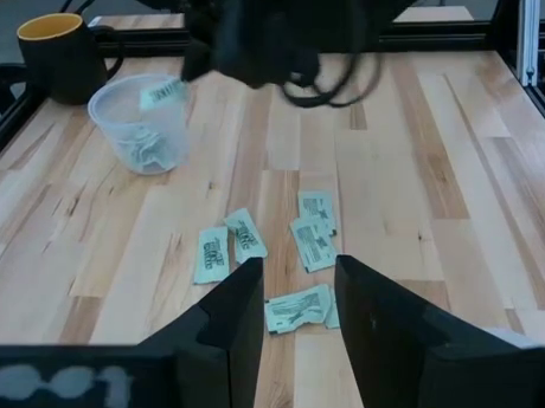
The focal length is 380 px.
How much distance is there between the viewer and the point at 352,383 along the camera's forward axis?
0.290 meters

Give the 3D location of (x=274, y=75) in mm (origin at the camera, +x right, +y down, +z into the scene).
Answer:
(1, -95, 284)

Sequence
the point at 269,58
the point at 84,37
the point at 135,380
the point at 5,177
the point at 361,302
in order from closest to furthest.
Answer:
the point at 135,380, the point at 361,302, the point at 269,58, the point at 5,177, the point at 84,37

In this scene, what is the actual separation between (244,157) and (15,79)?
405 millimetres

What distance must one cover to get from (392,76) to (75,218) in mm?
494

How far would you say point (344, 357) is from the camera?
305 mm

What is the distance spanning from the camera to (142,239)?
1.296 ft

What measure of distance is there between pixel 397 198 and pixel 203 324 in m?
0.387

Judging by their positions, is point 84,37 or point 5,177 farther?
point 84,37

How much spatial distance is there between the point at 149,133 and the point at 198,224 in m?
0.108

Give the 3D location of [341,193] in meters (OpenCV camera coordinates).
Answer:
(0.077, -0.012, 0.430)

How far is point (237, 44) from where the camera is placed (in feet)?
0.870

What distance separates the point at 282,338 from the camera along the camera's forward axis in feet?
1.041

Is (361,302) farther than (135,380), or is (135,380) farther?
(361,302)

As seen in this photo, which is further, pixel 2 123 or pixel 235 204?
pixel 2 123

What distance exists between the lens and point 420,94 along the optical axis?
0.563 m

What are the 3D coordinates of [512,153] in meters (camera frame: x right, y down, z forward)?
(0.291, -0.062, 0.466)

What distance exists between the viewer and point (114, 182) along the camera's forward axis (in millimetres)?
455

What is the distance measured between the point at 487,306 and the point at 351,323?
297mm

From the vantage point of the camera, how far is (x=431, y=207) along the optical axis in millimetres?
410

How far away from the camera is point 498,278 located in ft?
1.141

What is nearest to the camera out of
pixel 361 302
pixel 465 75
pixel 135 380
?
pixel 135 380
